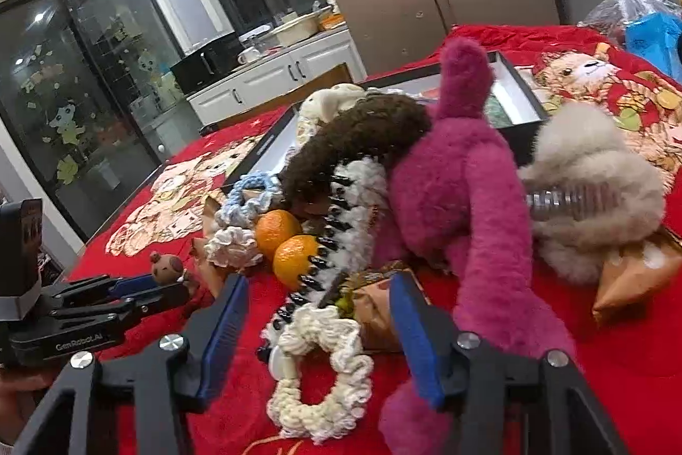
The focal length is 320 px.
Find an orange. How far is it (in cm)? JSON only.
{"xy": [291, 261], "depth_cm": 20.0}
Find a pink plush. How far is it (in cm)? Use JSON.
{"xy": [457, 198], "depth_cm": 14.1}
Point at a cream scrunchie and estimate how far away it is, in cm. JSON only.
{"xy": [335, 417], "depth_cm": 11.5}
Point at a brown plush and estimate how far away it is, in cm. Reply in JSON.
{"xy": [384, 124], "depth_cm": 16.3}
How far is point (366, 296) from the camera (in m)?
0.14
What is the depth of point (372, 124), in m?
0.17
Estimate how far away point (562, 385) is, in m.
0.05
